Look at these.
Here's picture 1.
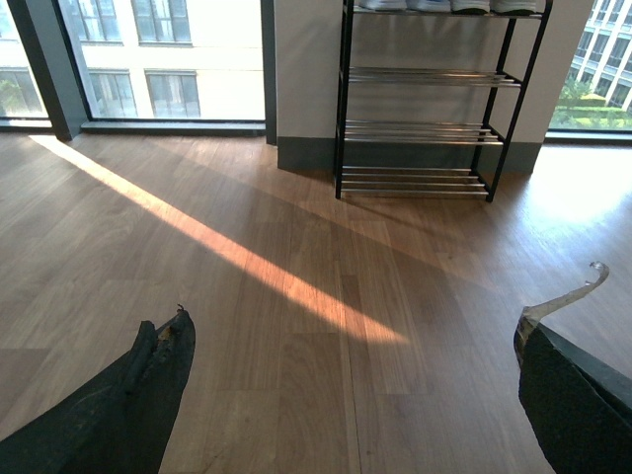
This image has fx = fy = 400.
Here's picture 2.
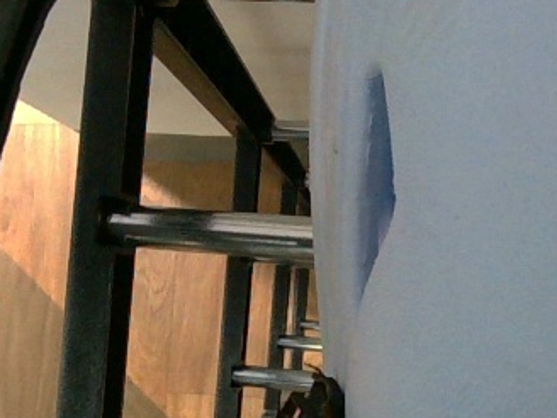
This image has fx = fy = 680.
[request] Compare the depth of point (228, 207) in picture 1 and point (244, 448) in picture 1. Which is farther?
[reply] Point (228, 207) in picture 1.
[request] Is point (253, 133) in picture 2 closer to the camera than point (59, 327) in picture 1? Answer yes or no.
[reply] Yes.
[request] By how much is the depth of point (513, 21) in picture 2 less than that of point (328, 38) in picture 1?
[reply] 108 centimeters.
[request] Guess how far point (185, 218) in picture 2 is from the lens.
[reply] 15 centimeters.
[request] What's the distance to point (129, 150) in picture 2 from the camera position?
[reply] 15 centimeters.
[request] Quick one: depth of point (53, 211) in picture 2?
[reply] 69 centimeters.
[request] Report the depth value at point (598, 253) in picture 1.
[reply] 100 centimeters.
